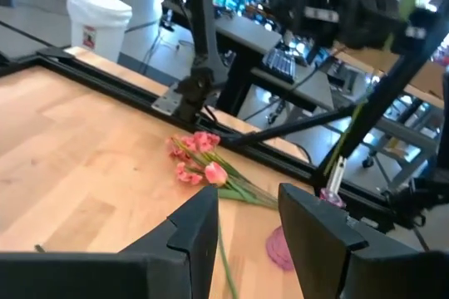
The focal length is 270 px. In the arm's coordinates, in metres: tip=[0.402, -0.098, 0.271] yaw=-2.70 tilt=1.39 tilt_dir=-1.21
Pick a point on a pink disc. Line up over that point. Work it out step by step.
Pink disc: pixel (279, 247)
Spot straight below the gripper: below the picture
Gap right in the picture ≈ 0.206 m
Gap up in the picture ≈ 0.226 m
Picture right, in the arm's axes = (cos(yaw), sin(yaw)) = (cos(-2.70), sin(-2.70)) = (-0.904, -0.427)
Picture up, in the arm's axes = (-sin(yaw), cos(yaw)) = (0.427, -0.904)
Move = gap right × picture right + gap up × picture up = 0.206 × (-0.904, -0.427) + 0.226 × (0.427, -0.904) = (-0.090, -0.292) m
Target = tip + move = (0.402, -0.098) + (-0.090, -0.292) = (0.312, -0.390) m
Length of the move = √((-0.090)² + (-0.292)²) = 0.306 m
Already lined up (within 0.02 m)? 0.306 ≥ 0.02, so no
